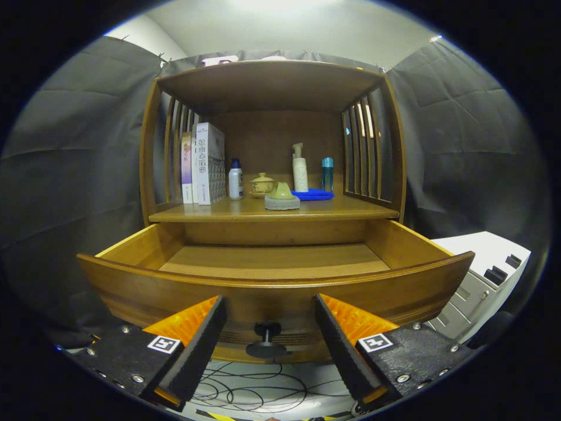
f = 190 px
spatial distance the blue cloth at pixel (x=314, y=195) to the pump bottle at pixel (x=300, y=168) (inches) = 4.7
the small white bottle at pixel (x=235, y=180) to the teal bottle at pixel (x=326, y=173) straight line (inches) = 11.2
the lidded ceramic cup at pixel (x=262, y=184) depth (from camera) (inches) = 22.0
depth of the blue cloth at pixel (x=314, y=195) (inches) = 21.0
direct distance the grey sponge at pixel (x=281, y=199)–the lidded ceramic cup at pixel (x=262, y=184) (inches) = 7.1
depth at the pump bottle at pixel (x=300, y=168) (inches) = 23.3
depth of the teal bottle at pixel (x=326, y=173) (inches) = 23.2
lens-to-grey sponge at pixel (x=281, y=199) distance (inches) = 15.8
